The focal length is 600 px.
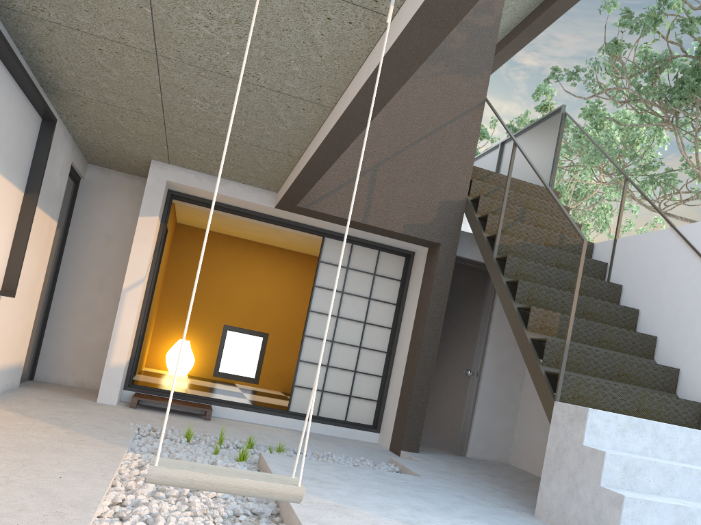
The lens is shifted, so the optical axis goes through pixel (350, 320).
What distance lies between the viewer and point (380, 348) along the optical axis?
6.38m

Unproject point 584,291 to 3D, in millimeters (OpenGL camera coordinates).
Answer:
(1949, 233, -5025)

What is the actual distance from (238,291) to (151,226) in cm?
334

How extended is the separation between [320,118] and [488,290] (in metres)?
3.25

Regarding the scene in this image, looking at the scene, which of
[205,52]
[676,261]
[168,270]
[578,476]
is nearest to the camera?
[205,52]

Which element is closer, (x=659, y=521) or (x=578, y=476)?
(x=659, y=521)

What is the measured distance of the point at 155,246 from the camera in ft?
18.6

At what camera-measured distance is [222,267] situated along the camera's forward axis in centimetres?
861

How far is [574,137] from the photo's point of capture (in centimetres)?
971

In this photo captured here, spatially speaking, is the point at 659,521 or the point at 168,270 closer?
the point at 659,521

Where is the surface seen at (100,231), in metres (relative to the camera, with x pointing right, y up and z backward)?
(-2.48, 0.88, -6.00)

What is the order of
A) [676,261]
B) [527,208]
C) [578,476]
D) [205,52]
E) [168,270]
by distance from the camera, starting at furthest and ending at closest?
[168,270] → [527,208] → [676,261] → [578,476] → [205,52]

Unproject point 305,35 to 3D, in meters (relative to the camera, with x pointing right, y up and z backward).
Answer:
(-0.20, 1.28, -2.72)

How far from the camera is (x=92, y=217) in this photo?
5.99 metres

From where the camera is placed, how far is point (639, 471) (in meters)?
3.32

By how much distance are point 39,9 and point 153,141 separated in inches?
71.5

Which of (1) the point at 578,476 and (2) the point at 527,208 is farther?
(2) the point at 527,208

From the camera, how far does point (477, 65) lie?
19.2ft

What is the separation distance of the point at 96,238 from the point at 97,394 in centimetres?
155

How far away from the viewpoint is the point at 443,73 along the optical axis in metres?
5.76

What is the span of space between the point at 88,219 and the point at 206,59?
339 cm

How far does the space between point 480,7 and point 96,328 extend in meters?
4.90

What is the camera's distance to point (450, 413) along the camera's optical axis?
6.19 metres
